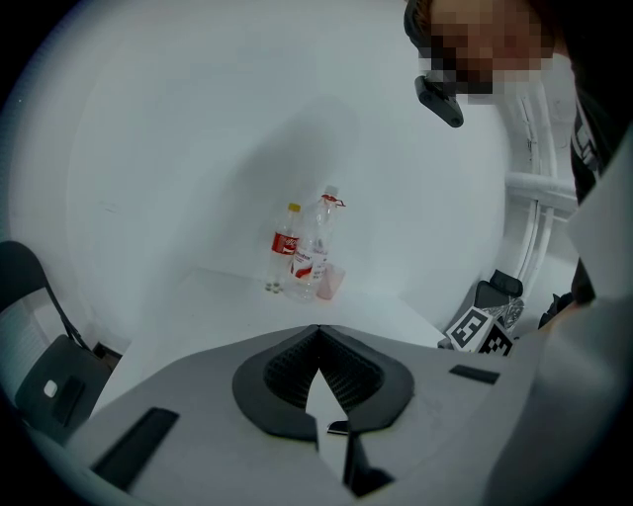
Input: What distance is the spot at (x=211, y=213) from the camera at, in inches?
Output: approximately 13 inches
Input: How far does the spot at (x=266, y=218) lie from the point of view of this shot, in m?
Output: approximately 0.37 meters
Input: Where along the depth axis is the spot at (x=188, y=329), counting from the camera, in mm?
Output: approximately 194 millimeters
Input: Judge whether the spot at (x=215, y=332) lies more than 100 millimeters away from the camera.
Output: yes
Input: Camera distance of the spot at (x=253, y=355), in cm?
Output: approximately 6 centimeters
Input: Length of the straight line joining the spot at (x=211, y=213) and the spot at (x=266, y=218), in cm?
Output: approximately 14 centimeters
